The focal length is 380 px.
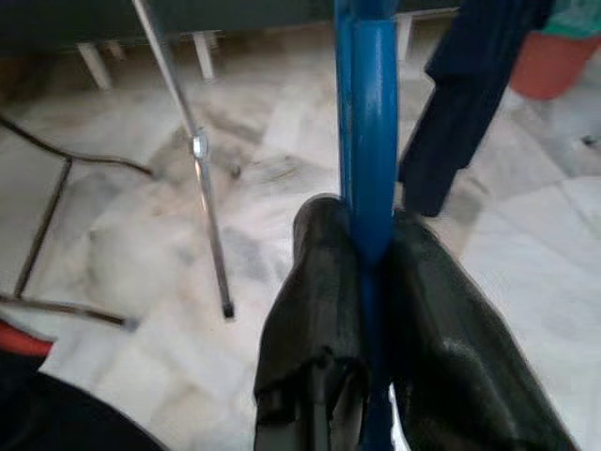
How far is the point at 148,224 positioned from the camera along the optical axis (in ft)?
3.32

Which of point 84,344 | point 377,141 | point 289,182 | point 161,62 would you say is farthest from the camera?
point 289,182

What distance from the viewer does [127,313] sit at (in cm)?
85.9

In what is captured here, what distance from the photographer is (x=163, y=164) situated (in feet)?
3.78

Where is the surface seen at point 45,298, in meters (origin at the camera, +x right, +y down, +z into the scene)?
(-0.610, 0.186, 0.888)

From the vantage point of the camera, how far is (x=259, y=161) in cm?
114.9

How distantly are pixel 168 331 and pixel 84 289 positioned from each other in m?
0.25

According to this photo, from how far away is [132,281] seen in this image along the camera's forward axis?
906 millimetres

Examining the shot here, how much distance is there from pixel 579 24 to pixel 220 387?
51.67 inches

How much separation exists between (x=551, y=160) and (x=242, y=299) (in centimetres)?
95.9

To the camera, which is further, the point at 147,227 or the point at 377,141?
the point at 147,227

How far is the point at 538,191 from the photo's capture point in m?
1.03

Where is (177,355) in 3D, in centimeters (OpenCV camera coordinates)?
(-26.6, 28.8, 80.0)

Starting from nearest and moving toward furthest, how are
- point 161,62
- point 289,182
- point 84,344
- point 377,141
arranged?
1. point 377,141
2. point 161,62
3. point 84,344
4. point 289,182

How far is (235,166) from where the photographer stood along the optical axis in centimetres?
113.9

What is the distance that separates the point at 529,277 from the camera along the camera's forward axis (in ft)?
2.88

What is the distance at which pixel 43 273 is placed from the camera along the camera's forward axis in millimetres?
928

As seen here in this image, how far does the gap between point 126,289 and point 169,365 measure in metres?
0.22

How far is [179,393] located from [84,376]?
21.3 centimetres

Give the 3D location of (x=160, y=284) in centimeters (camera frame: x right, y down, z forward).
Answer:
(-34.1, 15.3, 89.9)

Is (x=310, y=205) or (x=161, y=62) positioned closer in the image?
(x=310, y=205)

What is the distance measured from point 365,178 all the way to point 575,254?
3.479 ft
